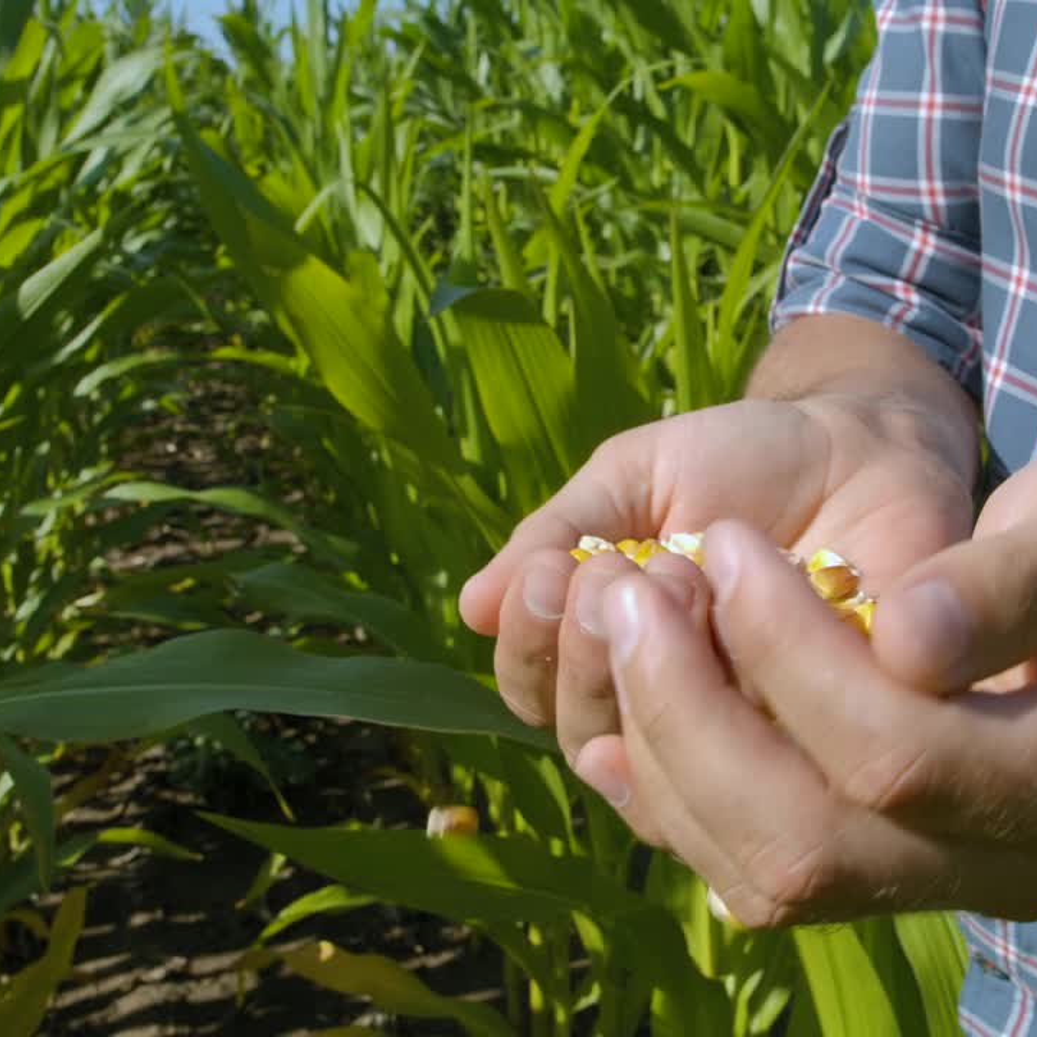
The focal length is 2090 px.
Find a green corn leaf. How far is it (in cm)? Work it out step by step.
Position in the image: (500, 892)
Opposite edges: (202, 814), (722, 991)
Size in the image = √((722 − 202)² + (991 − 814)²) = 549 px
Physical size ≈ 13.0 cm
Depth = focal length × physical size ÷ size in the image = 2090 × 13.0 ÷ 549 = 49.5 cm
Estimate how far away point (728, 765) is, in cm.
31.1
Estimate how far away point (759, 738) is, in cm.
31.2
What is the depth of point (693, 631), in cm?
31.7
